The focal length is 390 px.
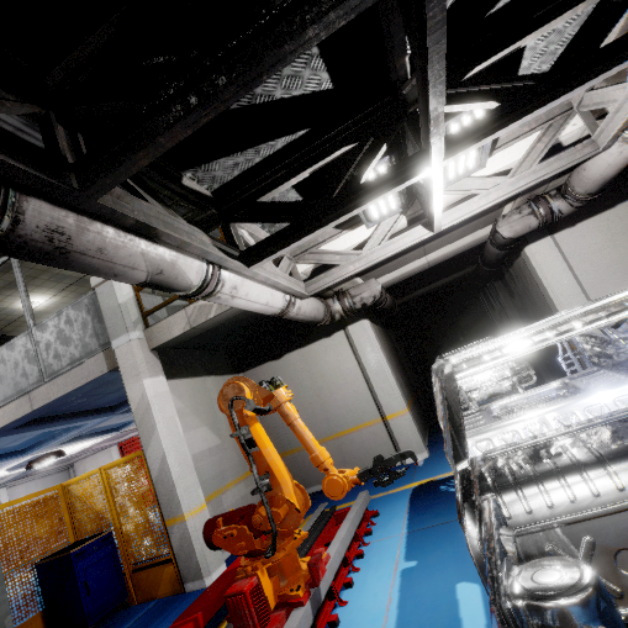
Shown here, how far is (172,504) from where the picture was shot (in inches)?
234

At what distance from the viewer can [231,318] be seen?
749 cm

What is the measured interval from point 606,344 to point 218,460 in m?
6.50

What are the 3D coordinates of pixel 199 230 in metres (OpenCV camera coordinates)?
(-0.97, -0.70, 3.26)

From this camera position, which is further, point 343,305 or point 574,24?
point 343,305

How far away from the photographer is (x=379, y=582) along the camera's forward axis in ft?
13.2

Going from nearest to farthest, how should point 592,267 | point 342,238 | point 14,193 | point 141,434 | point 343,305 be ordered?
point 14,193 → point 342,238 → point 141,434 → point 343,305 → point 592,267

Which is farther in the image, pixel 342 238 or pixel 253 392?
pixel 342 238

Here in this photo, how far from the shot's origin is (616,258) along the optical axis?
316 inches

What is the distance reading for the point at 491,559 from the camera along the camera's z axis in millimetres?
1514

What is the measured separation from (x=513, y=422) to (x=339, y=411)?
213 inches

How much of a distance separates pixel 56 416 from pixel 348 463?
23.7 feet

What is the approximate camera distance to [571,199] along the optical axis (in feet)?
21.6

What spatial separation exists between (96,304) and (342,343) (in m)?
5.31

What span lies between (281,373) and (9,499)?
59.7 feet

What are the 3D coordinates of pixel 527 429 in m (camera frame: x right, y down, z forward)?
(2.10, 1.16, 4.07)

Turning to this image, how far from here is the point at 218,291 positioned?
3793 millimetres

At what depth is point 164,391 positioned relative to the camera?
6.57 m

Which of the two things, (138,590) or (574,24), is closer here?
(574,24)

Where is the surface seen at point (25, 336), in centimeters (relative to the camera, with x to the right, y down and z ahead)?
(-593, 46, 765)

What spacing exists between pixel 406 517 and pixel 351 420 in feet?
12.0

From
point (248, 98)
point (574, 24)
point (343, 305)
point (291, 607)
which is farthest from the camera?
point (343, 305)

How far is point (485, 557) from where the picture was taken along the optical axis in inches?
65.5
